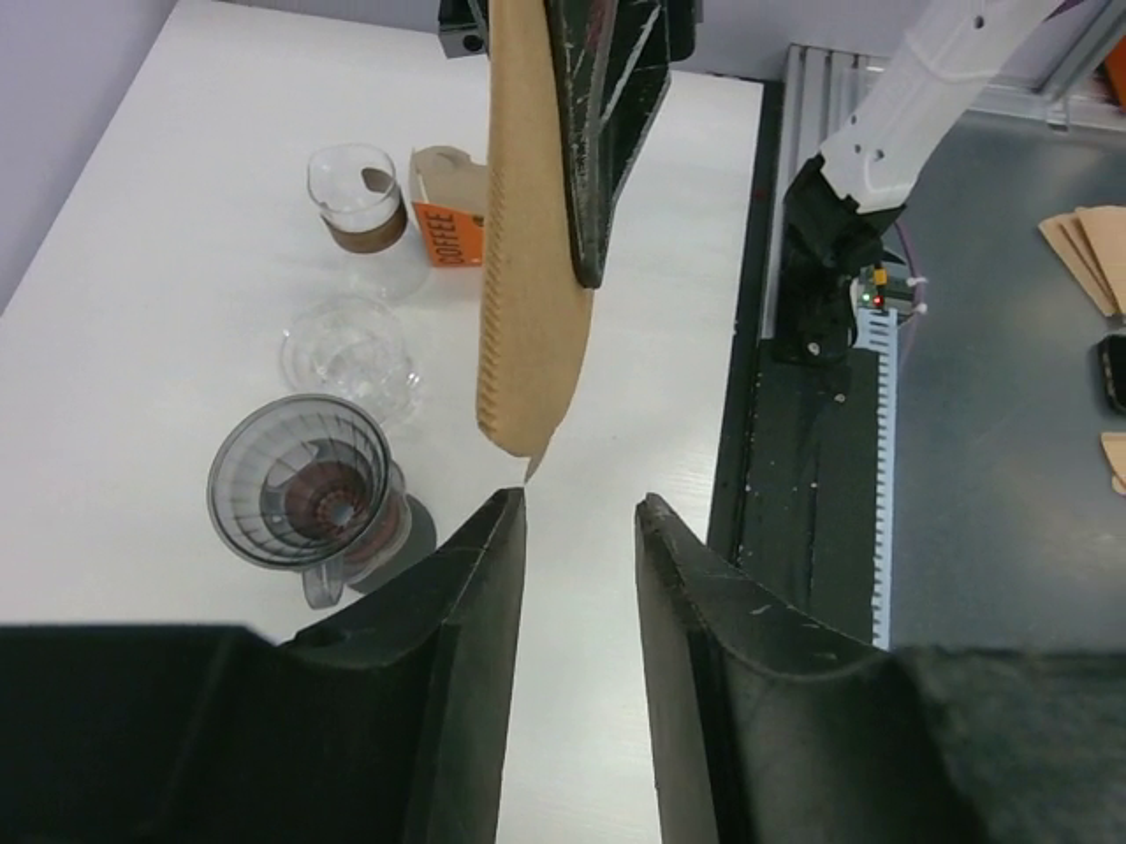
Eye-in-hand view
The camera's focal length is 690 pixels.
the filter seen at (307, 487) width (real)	10cm
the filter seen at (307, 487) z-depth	45cm
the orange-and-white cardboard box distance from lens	59cm
